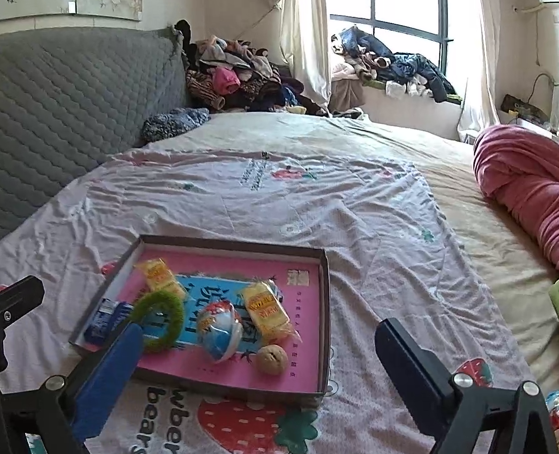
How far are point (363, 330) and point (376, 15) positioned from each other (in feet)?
11.145

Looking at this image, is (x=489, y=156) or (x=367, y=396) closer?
(x=367, y=396)

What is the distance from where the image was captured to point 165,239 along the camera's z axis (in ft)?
1.408

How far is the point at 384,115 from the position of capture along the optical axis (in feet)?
7.870

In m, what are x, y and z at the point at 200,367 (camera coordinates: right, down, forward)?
(-0.085, 0.153, 0.273)

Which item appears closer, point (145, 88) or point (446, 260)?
point (446, 260)

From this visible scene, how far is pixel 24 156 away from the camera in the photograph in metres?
0.531

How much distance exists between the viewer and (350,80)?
2.243 metres

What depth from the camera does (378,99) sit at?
2.333m

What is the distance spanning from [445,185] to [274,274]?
0.634 metres

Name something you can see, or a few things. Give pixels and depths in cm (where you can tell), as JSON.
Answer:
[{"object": "fuzzy green ring", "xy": [161, 320]}, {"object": "shallow square cardboard tray", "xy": [325, 287], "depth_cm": 36.2}, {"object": "small round tan cookie", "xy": [271, 359], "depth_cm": 26.0}]

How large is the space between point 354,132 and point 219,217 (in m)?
0.918

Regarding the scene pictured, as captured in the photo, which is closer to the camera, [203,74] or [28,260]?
[28,260]

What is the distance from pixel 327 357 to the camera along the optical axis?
0.260 meters

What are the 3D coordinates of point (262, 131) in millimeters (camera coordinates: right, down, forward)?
(-66, -403, 1137)

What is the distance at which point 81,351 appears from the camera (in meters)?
0.247

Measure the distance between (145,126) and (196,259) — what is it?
963 millimetres

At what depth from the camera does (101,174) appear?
692mm
